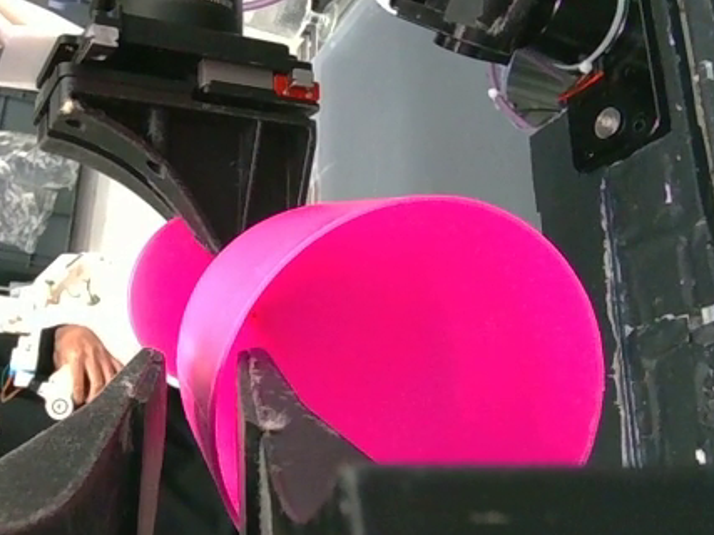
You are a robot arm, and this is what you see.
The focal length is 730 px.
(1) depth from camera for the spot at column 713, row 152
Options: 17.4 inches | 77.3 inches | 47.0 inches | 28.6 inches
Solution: 17.4 inches
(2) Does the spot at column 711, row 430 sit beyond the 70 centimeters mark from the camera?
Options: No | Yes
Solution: No
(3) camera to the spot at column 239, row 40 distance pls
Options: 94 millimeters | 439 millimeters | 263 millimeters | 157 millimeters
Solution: 263 millimeters
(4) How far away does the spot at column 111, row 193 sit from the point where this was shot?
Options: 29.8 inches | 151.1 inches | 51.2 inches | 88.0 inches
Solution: 88.0 inches
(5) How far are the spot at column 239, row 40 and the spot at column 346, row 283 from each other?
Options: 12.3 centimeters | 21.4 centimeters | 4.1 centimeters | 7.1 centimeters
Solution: 12.3 centimeters
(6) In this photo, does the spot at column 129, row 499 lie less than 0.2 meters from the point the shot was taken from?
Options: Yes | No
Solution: Yes
